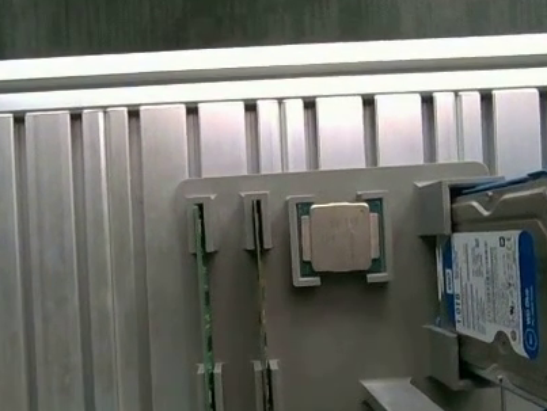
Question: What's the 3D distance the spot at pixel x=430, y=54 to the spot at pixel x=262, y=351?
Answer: About 229 mm apart.

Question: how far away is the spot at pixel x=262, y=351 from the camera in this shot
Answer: I'd estimate 337 mm.

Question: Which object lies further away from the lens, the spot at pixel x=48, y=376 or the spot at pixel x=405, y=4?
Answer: The spot at pixel x=405, y=4, I'd say.

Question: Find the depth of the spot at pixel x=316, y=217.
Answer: 345 mm.

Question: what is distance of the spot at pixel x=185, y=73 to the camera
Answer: Somewhere near 369 mm.

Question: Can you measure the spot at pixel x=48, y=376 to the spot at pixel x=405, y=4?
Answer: They're about 1200 mm apart.

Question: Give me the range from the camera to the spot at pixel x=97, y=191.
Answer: It's about 357 mm away.

